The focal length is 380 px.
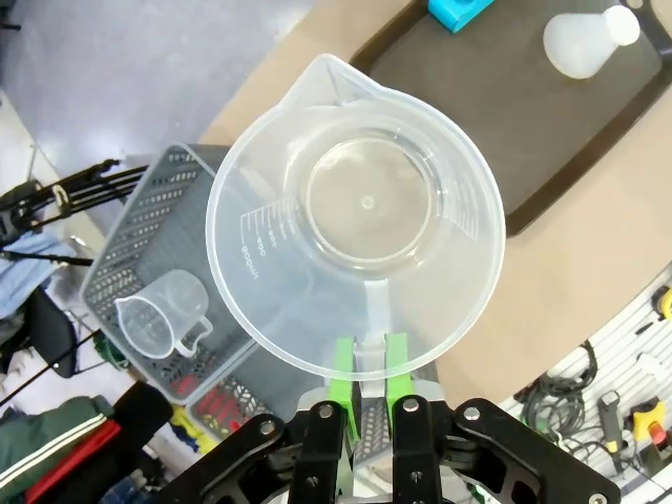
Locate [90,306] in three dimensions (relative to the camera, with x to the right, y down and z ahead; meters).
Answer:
(-0.362, 0.070, 0.473)

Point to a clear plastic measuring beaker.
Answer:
(356, 215)

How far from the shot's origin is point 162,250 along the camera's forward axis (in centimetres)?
55.1

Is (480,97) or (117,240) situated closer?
(480,97)

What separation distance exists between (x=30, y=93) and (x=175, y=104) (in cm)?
111.1

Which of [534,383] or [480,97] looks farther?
[534,383]

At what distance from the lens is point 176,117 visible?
1.403 meters

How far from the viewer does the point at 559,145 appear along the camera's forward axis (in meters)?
0.405

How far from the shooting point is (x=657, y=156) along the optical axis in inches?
14.92

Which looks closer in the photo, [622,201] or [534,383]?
[622,201]

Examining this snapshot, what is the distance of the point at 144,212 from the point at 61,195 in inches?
27.08

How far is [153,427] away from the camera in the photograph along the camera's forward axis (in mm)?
1361

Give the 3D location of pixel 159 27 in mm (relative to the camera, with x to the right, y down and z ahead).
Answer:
(-762, -977, 1285)

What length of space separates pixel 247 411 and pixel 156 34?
1531mm

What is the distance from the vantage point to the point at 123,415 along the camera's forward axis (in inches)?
49.49

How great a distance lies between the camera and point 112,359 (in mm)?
1574

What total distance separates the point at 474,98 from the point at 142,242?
50.1cm

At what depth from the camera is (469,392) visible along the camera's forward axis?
547 mm
